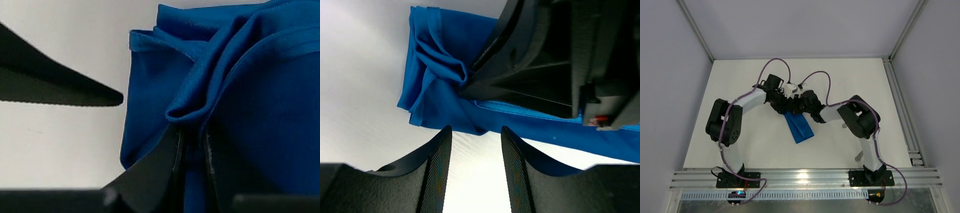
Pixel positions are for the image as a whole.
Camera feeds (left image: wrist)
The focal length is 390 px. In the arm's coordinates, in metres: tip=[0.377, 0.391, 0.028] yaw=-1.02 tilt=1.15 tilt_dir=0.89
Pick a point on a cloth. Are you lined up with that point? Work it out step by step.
Cloth: pixel (279, 110)
Spot straight below the gripper: (211, 127)
Offset right in the picture ≈ 0.040 m
Offset up in the picture ≈ 0.004 m
Picture right, in the arm's axes = (cos(yaw), sin(yaw)) = (cos(-1.02), sin(-1.02)) = (0.523, -0.852)
Picture up, in the arm's axes = (-sin(yaw), cos(yaw)) = (0.852, 0.523)
Move = offset right * picture right + offset up * picture up = 0.040 * (0.523, -0.852) + 0.004 * (0.852, 0.523) = (0.024, -0.032) m
Goal = tip + move = (0.377, 0.391) + (0.024, -0.032) = (0.401, 0.359) m
Length of the move = sqrt(0.024^2 + (-0.032)^2) = 0.040 m
Lined up (within 0.02 m)? 0.040 >= 0.02, so no
